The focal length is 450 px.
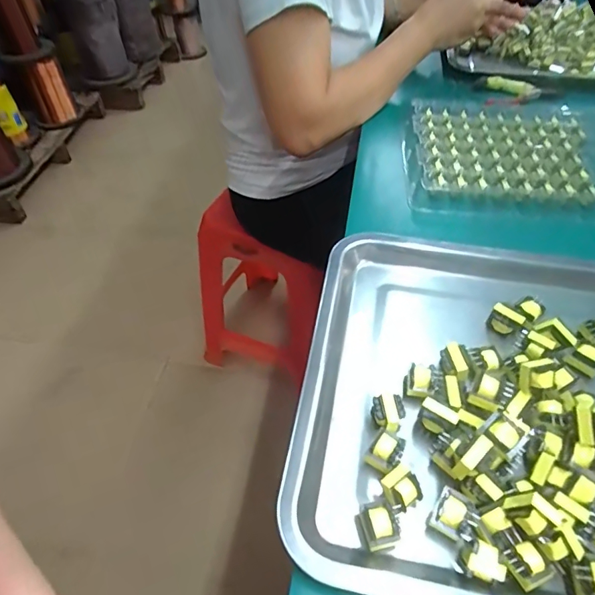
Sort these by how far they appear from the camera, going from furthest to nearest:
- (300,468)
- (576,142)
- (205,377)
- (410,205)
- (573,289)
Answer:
(205,377), (576,142), (410,205), (573,289), (300,468)

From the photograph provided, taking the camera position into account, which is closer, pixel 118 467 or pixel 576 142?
pixel 576 142

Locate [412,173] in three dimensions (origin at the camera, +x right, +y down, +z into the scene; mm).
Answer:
(130, -140, 516)

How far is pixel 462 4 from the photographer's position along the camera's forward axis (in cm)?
59.4

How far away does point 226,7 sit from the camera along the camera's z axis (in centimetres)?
57.8

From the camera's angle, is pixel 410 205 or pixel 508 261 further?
pixel 410 205

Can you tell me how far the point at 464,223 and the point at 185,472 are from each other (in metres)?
1.278

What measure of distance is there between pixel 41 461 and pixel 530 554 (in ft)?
5.179

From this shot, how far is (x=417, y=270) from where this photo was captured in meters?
0.416

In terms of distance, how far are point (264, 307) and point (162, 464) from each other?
2.005 feet

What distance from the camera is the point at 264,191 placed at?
31.73 inches

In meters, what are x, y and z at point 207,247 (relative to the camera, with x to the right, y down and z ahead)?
(-0.211, -0.115, 1.052)

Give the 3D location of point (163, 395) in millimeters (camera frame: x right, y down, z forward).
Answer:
(-435, 317, 1445)

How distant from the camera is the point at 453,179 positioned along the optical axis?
49.8 cm

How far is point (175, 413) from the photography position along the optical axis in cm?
144.8

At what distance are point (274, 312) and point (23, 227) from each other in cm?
149.2

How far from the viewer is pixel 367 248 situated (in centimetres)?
41.8

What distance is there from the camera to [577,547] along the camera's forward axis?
256 mm

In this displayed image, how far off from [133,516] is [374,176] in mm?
1379

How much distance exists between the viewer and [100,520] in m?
1.404

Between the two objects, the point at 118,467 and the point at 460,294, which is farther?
the point at 118,467

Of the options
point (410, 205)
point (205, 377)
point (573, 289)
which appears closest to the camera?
point (573, 289)

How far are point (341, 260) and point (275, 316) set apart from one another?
111.6 centimetres
